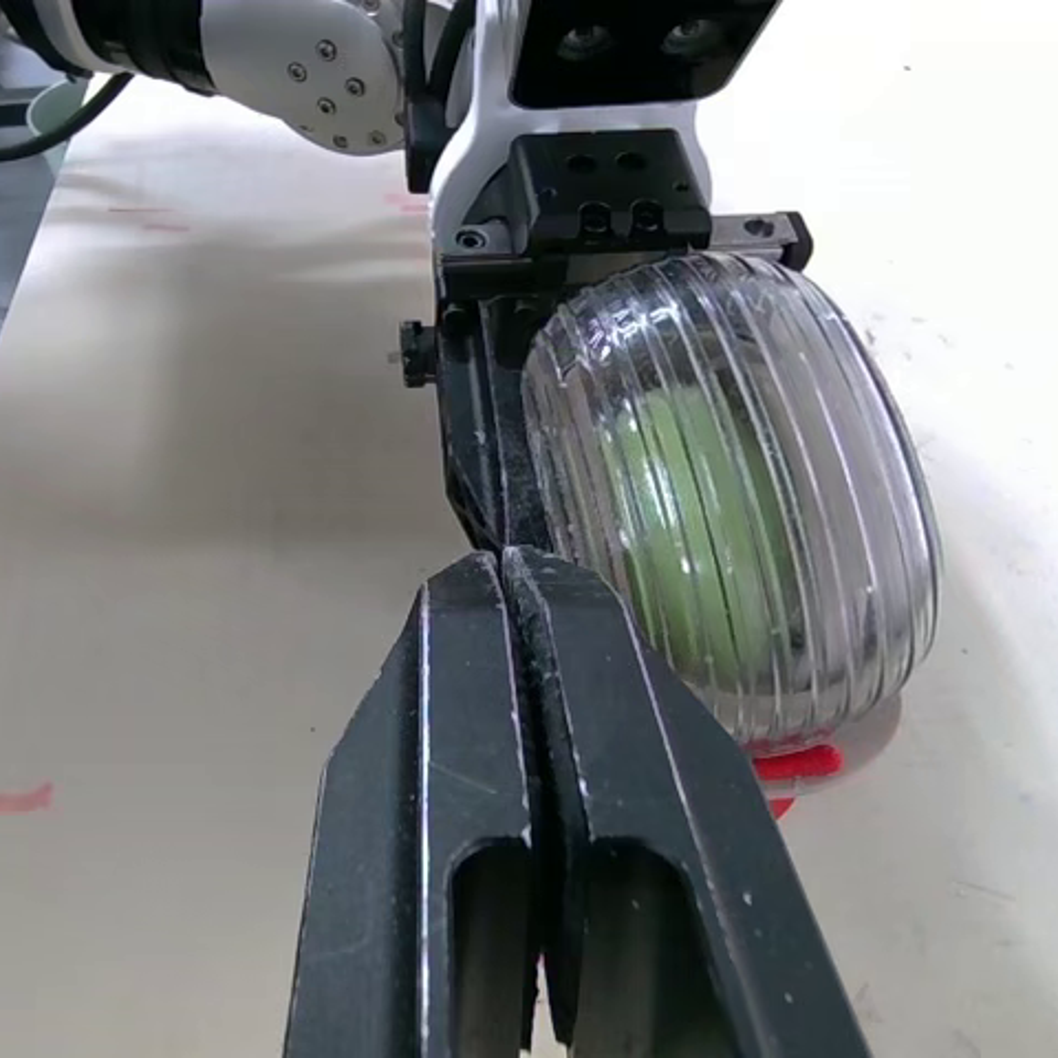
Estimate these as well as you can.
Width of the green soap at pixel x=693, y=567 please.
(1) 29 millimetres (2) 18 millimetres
(2)
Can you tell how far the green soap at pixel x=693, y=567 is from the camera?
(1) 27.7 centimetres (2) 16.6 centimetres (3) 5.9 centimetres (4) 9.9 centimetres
(4)
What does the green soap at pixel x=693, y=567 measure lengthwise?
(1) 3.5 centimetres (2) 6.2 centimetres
(1)
